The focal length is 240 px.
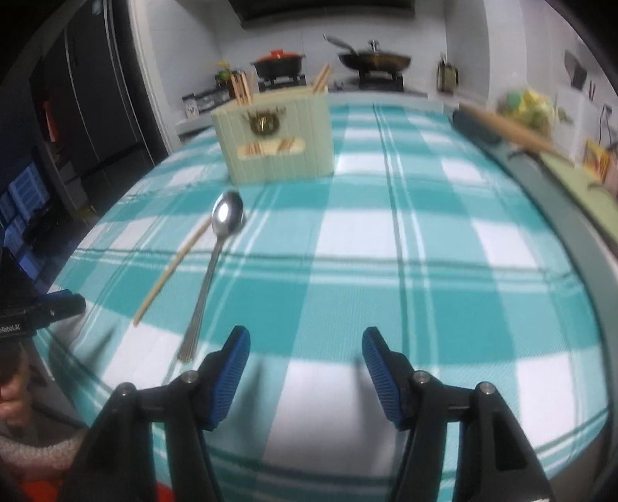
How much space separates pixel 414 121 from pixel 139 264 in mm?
711

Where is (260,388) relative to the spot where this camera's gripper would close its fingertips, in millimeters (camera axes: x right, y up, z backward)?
(-31, -46, -16)

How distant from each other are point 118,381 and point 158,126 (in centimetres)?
97.5

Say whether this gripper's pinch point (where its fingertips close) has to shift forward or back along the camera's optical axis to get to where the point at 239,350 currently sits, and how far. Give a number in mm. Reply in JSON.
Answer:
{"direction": "back", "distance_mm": 30}

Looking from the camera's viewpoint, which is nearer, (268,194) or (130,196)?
(268,194)

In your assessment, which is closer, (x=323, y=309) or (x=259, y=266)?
(x=323, y=309)

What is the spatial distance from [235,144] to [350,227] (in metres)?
0.198

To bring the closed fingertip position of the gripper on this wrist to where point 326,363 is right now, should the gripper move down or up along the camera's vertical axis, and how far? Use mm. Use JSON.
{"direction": "down", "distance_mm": 30}

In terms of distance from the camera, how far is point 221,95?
88.2 cm

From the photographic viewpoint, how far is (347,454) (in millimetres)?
107

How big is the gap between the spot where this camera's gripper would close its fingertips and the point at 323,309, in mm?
56

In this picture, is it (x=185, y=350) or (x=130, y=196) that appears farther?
(x=130, y=196)

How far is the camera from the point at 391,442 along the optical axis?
10.8 cm

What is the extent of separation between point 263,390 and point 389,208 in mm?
229

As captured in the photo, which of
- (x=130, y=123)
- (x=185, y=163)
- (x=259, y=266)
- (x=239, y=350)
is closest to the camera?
(x=239, y=350)

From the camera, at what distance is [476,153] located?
0.371m

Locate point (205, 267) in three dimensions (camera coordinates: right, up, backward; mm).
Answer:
(-102, -1, -230)

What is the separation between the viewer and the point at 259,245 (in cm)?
24.4

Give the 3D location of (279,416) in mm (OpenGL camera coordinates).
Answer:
(-16, -96, -129)

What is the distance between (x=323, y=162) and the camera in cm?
30.6

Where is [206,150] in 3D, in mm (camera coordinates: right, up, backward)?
(-257, 306, -532)

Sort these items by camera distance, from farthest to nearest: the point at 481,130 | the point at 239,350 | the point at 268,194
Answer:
the point at 481,130 → the point at 268,194 → the point at 239,350

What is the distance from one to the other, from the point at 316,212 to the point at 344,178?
3.62 inches

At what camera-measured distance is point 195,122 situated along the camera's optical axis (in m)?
0.750

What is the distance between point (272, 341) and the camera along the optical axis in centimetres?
16.9

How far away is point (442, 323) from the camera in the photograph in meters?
0.158

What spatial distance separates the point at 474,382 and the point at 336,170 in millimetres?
323
